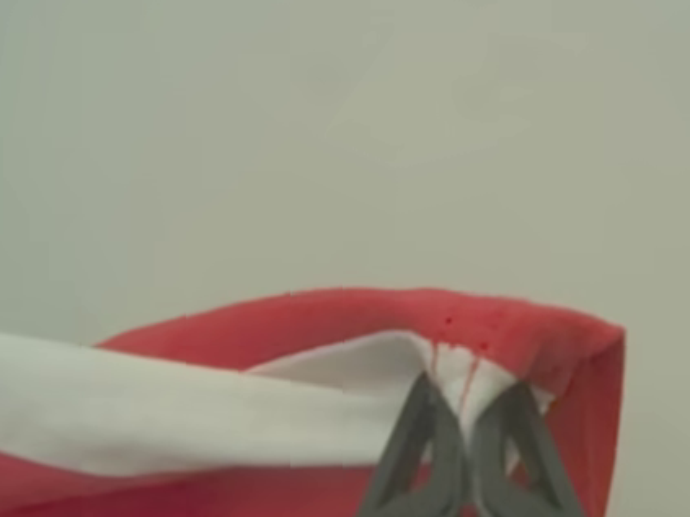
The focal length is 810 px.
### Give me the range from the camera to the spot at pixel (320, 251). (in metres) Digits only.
0.430

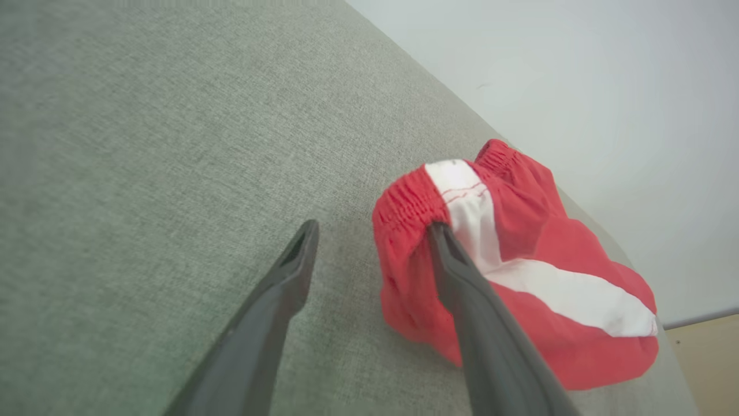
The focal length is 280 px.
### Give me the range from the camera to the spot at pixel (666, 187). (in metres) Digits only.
0.636

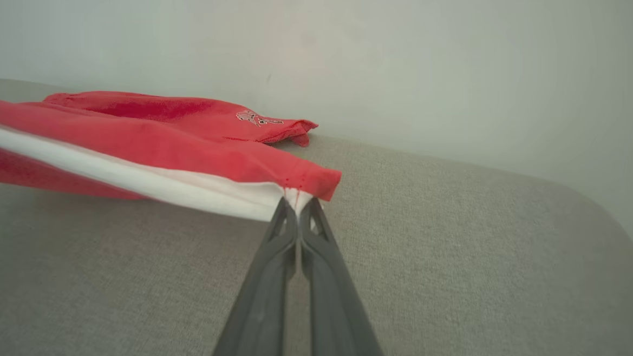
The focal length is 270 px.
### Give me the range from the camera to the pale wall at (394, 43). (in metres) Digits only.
0.402

